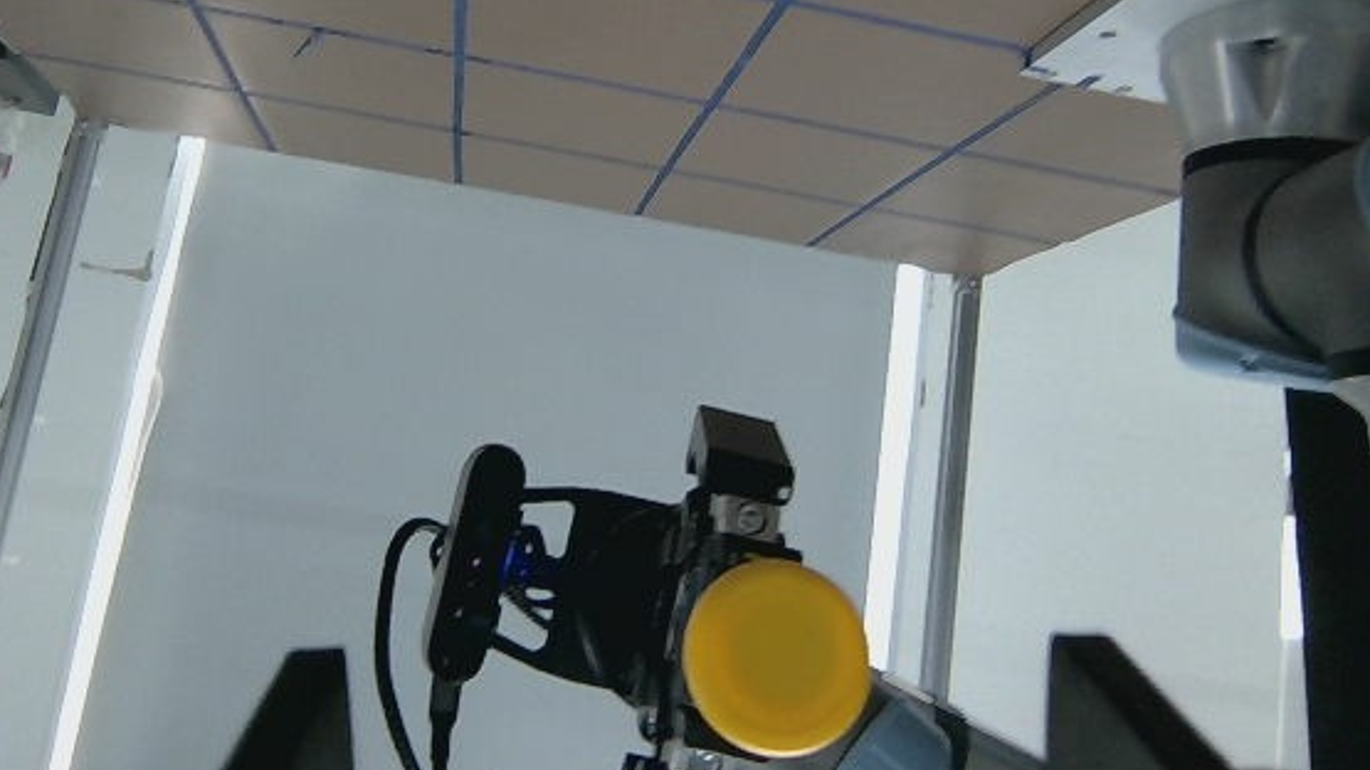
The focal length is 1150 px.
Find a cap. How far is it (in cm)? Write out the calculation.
Pixel: (786, 618)
Edge pixels: (777, 561), (777, 756)
Span in pixels = 756 − 561 = 195 px
Physical span ≈ 3.9 cm
Depth = focal length × physical span ÷ span in pixels = 1150 × 3.9 ÷ 195 = 23.0 cm
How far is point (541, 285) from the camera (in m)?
2.653
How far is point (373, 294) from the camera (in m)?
2.603
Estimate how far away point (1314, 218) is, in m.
0.616
